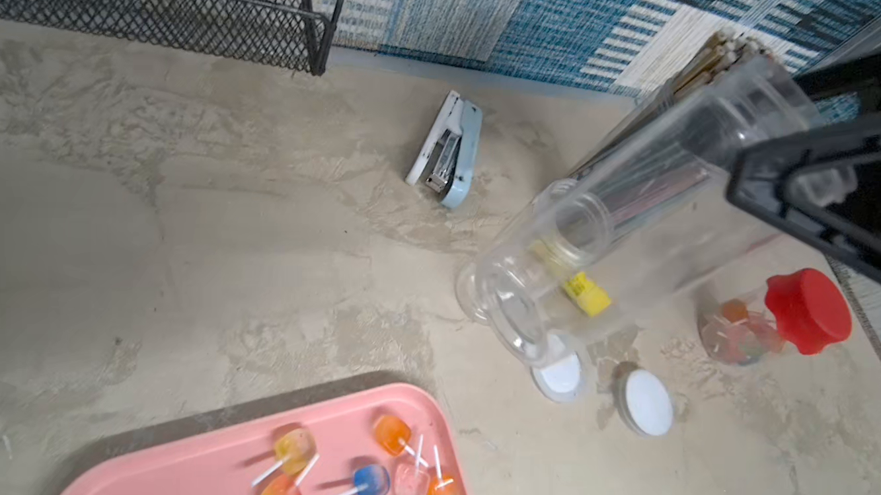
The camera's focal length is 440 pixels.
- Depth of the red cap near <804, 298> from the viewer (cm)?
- Roughly 38.4 cm.
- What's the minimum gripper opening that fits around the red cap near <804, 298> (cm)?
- Roughly 6.6 cm.
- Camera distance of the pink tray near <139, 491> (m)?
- Roughly 0.222 m.
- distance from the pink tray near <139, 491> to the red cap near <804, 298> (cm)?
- Roughly 50.5 cm.
